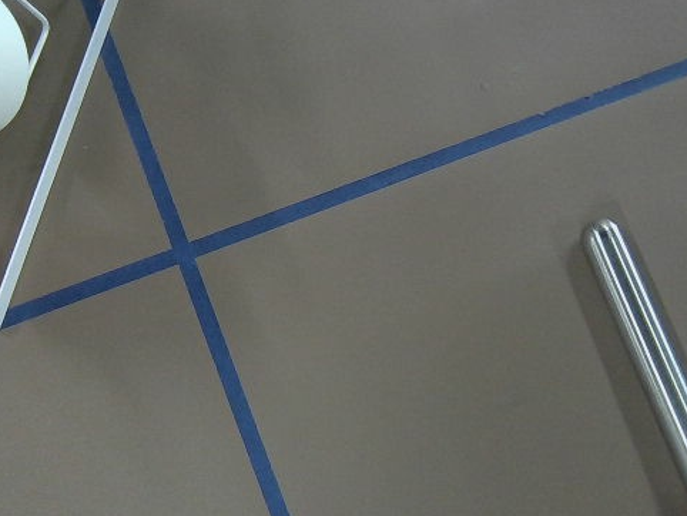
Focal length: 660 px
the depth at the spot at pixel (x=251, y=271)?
roughly 39.8 cm

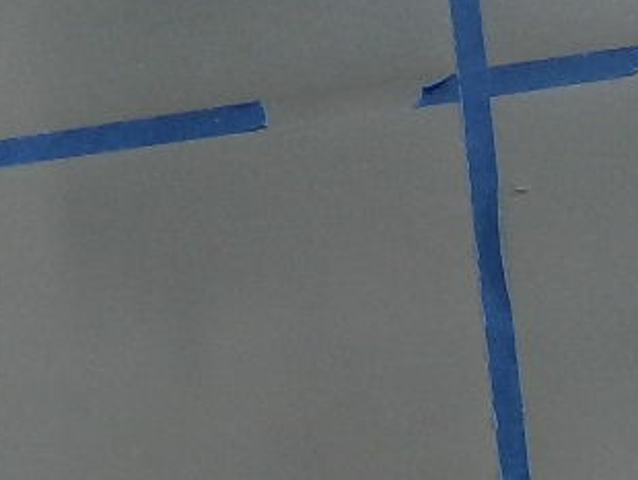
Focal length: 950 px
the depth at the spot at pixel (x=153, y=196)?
roughly 34.0 cm

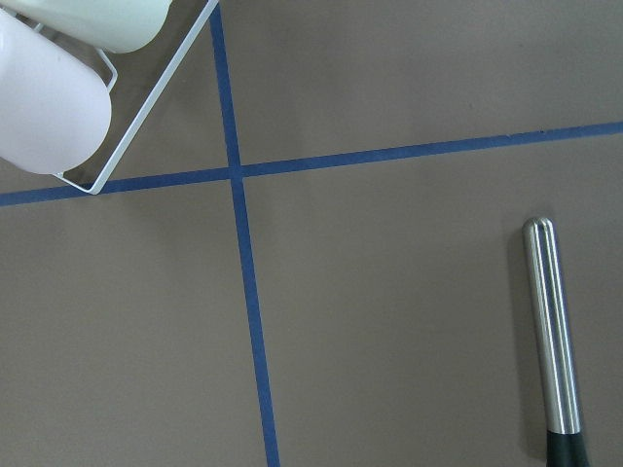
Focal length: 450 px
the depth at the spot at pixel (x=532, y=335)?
roughly 38.6 cm

